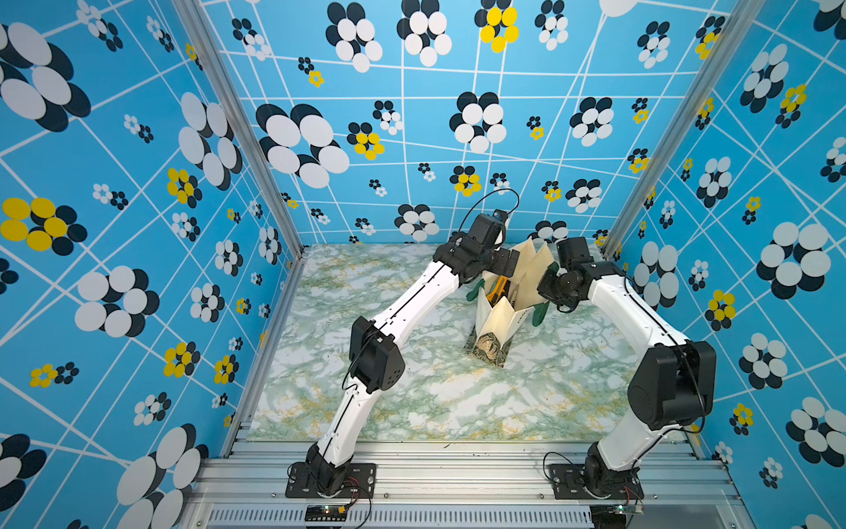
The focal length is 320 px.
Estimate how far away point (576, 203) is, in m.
1.11
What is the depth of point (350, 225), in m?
1.19
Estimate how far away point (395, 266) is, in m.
1.18
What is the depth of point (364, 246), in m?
1.25
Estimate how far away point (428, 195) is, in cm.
109.1
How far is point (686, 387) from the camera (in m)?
0.49
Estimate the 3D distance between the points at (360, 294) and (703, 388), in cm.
90.5
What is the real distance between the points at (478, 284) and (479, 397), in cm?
30.9
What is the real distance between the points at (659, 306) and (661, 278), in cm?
8.7
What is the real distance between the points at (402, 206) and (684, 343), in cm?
87.9
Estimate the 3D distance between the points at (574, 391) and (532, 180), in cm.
64.7
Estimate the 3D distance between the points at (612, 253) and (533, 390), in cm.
67.1
